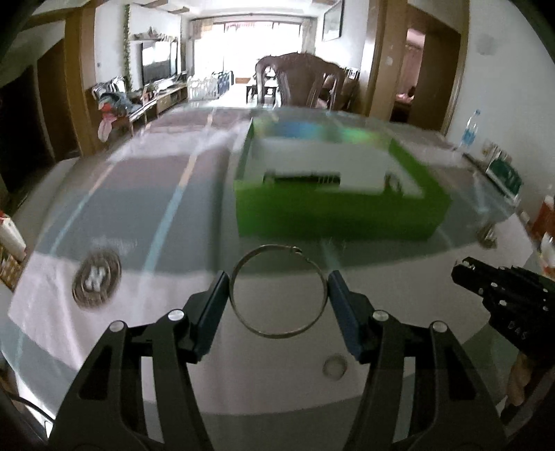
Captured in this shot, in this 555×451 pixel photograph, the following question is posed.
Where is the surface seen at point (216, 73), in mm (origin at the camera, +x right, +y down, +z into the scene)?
(-1446, -3446, 4012)

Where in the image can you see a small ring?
(335,366)

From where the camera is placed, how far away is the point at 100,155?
80.94 inches

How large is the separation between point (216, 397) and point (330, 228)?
0.204m

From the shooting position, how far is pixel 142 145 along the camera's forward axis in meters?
0.425

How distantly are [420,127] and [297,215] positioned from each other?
3486 mm

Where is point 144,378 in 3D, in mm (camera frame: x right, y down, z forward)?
(-114, 135, 116)

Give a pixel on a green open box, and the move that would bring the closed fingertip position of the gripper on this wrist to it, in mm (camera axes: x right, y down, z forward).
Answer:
(340,215), offset (67, -39, 90)

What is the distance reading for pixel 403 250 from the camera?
9.60 inches

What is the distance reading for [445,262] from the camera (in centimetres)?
23.0

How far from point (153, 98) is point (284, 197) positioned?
3959 millimetres

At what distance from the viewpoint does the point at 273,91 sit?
333.5cm

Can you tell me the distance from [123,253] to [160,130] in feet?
1.409

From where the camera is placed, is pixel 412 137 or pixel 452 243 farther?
pixel 412 137

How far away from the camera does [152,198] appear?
286 mm

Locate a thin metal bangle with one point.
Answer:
(278, 335)

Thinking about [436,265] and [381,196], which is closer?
[381,196]

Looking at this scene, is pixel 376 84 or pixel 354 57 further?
pixel 354 57

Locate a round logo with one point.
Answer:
(96, 279)

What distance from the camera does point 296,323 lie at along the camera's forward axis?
174 millimetres

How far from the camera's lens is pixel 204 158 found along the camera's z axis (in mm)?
374
